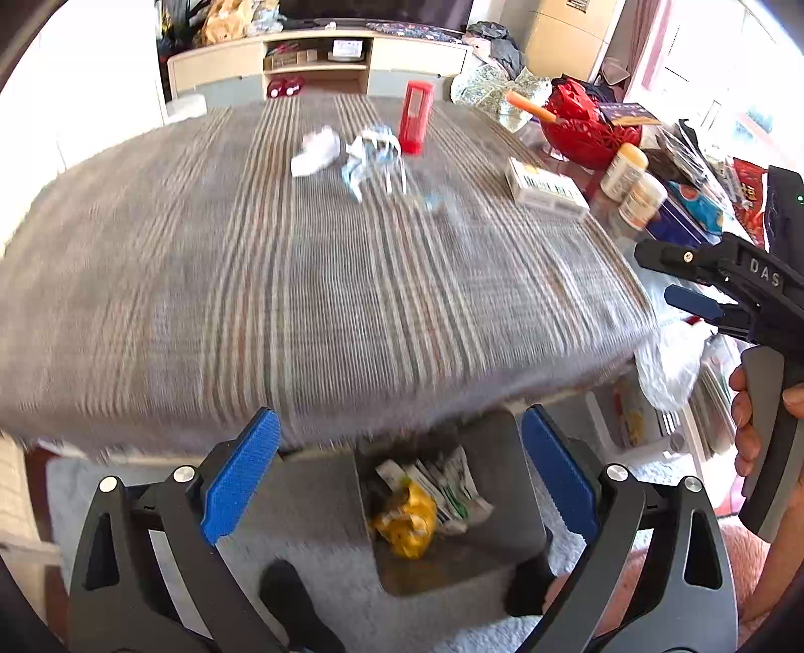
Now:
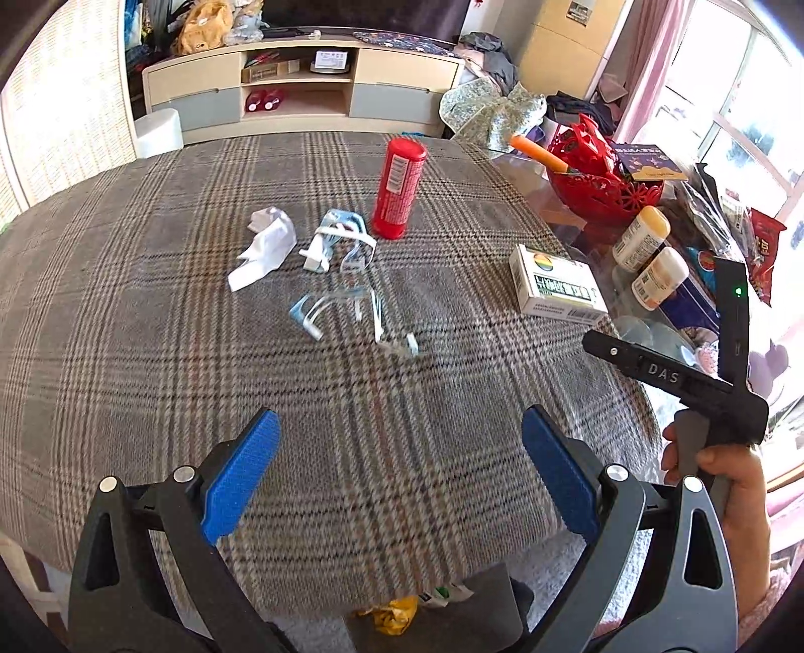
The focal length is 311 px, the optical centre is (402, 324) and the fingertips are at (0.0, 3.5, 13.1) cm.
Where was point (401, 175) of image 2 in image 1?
[418, 104]
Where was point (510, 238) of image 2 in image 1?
[505, 160]
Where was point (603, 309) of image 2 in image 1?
[585, 206]
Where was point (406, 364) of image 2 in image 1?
[424, 213]
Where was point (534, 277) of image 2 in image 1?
[523, 177]
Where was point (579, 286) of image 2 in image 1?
[563, 188]
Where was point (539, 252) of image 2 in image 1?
[527, 164]
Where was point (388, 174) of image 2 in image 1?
[408, 104]
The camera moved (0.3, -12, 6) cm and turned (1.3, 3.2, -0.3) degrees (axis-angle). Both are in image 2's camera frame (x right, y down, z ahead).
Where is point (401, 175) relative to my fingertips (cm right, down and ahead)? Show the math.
In image 1: (418, 104)
Lens distortion: too large to triangulate
Estimated depth ≈ 22.5 cm
Right of the camera ≈ -0.1 cm
Down from the camera ≈ -11.7 cm
From the fingertips = (right, down, depth) - fingertips = (-0.1, -11.7, 22.5) - (0.0, 3.5, 13.1) = (-0.1, -15.2, 9.4) cm
Is that point where the fingertips would close? no
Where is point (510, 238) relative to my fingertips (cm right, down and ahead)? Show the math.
In image 1: (505, 160)
Lens distortion: too large to triangulate
Estimated depth ≈ 32.4 cm
Right of the camera ≈ 12.1 cm
Down from the camera ≈ -9.6 cm
From the fingertips = (right, down, depth) - fingertips = (12.1, -9.6, 32.4) - (0.0, 3.5, 13.1) = (12.1, -13.1, 19.3) cm
Is that point where the fingertips would close? no
